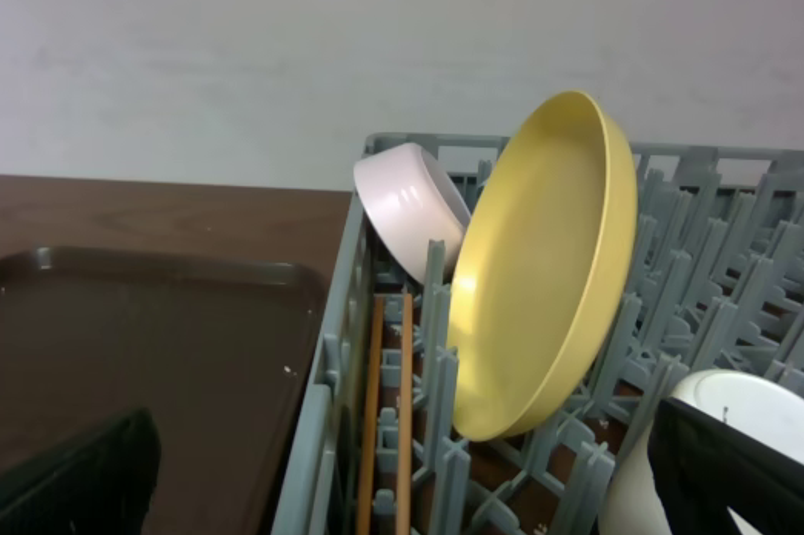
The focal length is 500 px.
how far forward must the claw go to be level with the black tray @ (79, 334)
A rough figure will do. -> about 24 cm
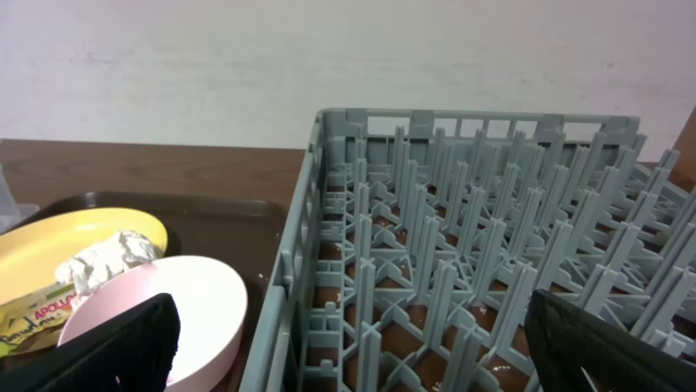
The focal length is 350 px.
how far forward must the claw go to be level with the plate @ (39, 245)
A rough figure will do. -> about 23 cm
